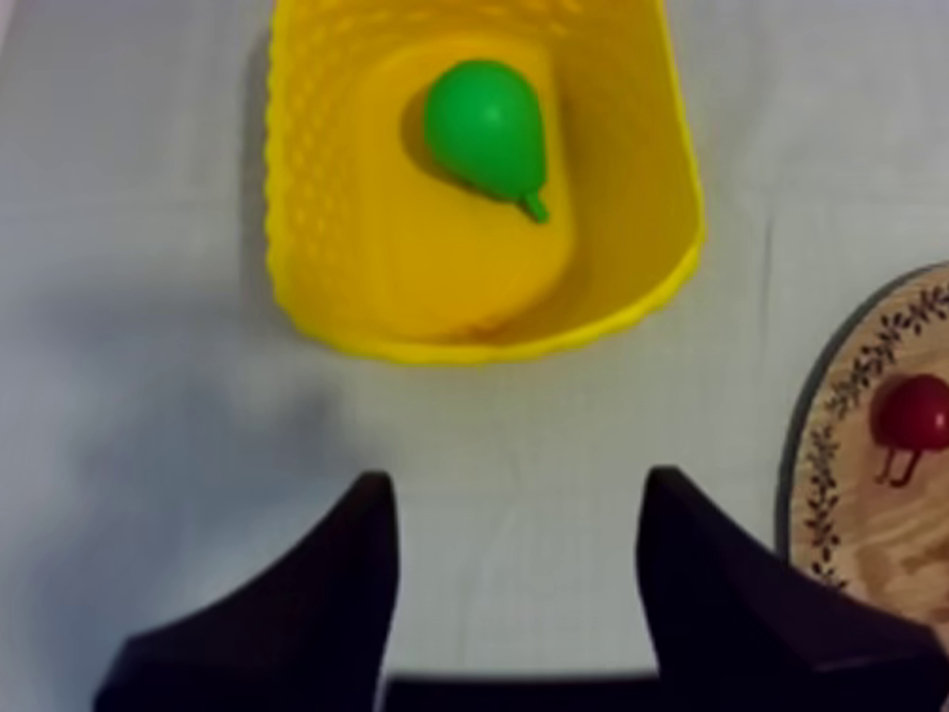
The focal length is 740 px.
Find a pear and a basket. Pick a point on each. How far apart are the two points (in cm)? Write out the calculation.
Pear: at (487, 125), depth ~ 36.8 cm
Basket: at (677, 178), depth ~ 32.8 cm
Difference in the image plane ~ 9.7 cm
Depth difference = 36.8 - 32.8 = 4.0 cm
Total distance = sqrt(difference in the image plane**2 + depth difference**2) = sqrt(9.7**2 + 4.0**2) = 10.5 cm
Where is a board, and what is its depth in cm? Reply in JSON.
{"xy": [904, 542], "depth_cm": 41.2}
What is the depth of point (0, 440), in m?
0.407
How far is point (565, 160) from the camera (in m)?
0.429
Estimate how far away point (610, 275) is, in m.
0.385
